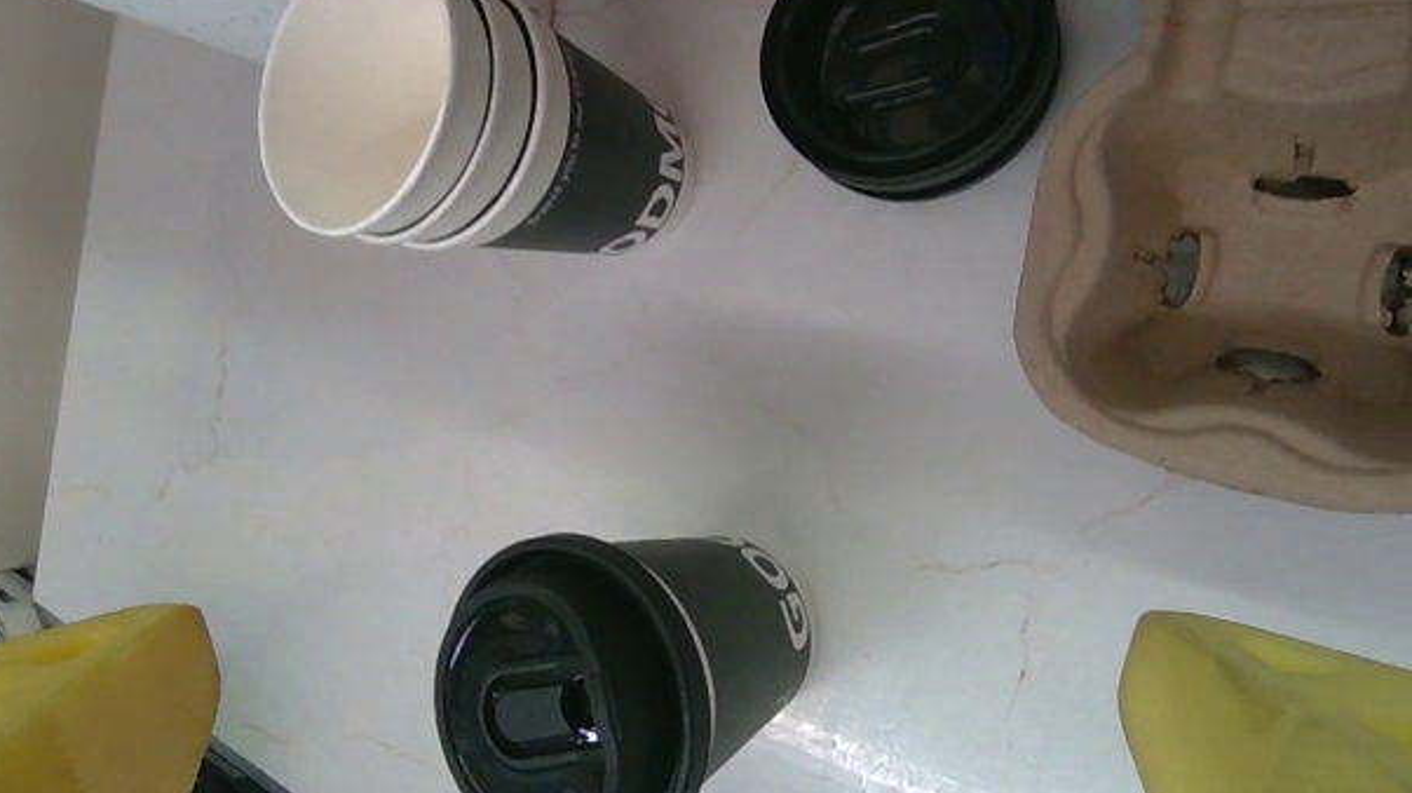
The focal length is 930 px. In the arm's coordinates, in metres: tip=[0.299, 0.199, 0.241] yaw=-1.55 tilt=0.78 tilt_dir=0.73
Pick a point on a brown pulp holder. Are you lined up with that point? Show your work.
Brown pulp holder: pixel (1216, 310)
Spot straight below the gripper: (1067, 494)
Offset right in the picture ≈ 0.043 m
Offset up in the picture ≈ 0.053 m
Picture right, in the arm's axes = (cos(yaw), sin(yaw)) = (cos(-1.55), sin(-1.55)) = (0.021, -1.000)
Picture up, in the arm's axes = (-sin(yaw), cos(yaw)) = (1.000, 0.021)
Move = offset right × picture right + offset up × picture up = 0.043 × (0.021, -1.000) + 0.053 × (1.000, 0.021) = (0.054, -0.042) m
New position = tip + move = (0.299, 0.199) + (0.054, -0.042) = (0.353, 0.157) m
Length of the move = √(0.054² + (-0.042)²) = 0.068 m
Lined up (within 0.02 m)? 0.068 ≥ 0.02, so no
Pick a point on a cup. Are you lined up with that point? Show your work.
Cup: pixel (606, 674)
Spot straight below the gripper: (1067, 494)
Offset right in the picture ≈ -0.086 m
Offset up in the picture ≈ -0.039 m
Picture right, in the arm's axes = (cos(yaw), sin(yaw)) = (cos(-1.55), sin(-1.55)) = (0.021, -1.000)
Picture up, in the arm's axes = (-sin(yaw), cos(yaw)) = (1.000, 0.021)
Move = offset right × picture right + offset up × picture up = -0.086 × (0.021, -1.000) + (-0.039) × (1.000, 0.021) = (-0.041, 0.085) m
New position = tip + move = (0.299, 0.199) + (-0.041, 0.085) = (0.258, 0.284) m
Length of the move = √((-0.041)² + 0.085²) = 0.094 m
Lined up (within 0.02 m)? 0.094 ≥ 0.02, so no
